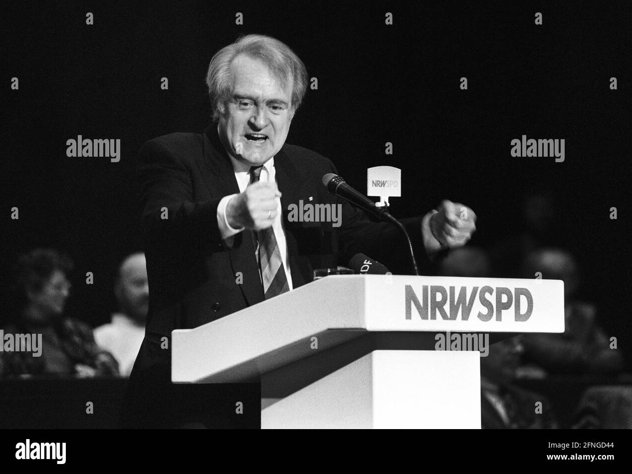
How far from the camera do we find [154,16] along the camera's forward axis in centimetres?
814

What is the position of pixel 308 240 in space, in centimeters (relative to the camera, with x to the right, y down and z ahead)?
(-3, 1, 605)

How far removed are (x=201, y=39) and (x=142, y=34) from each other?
28 centimetres

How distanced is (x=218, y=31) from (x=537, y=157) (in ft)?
6.81

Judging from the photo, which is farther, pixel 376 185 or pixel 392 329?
pixel 376 185

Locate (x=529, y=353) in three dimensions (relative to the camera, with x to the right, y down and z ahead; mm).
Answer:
(1227, 668, 10095)

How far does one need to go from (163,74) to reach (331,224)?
1993 mm

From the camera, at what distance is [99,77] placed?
803 cm

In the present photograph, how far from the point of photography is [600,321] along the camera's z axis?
989 centimetres

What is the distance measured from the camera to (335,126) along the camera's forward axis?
802 cm

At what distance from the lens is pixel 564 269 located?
394 inches

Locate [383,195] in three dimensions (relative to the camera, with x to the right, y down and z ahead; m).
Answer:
(0.24, -0.15, 6.37)

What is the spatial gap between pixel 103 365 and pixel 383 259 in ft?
10.0

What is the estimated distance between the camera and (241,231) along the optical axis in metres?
5.66

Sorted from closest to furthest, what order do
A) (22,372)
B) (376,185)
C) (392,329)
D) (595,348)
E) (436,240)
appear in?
(392,329), (436,240), (376,185), (22,372), (595,348)

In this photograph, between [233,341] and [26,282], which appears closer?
[233,341]

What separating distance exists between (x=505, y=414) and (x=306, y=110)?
5.87 ft

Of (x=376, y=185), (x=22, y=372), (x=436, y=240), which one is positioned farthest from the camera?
(x=22, y=372)

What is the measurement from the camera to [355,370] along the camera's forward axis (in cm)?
438

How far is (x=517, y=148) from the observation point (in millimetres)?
8712

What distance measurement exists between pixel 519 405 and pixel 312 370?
4.13 metres

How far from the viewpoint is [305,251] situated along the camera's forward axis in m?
6.01
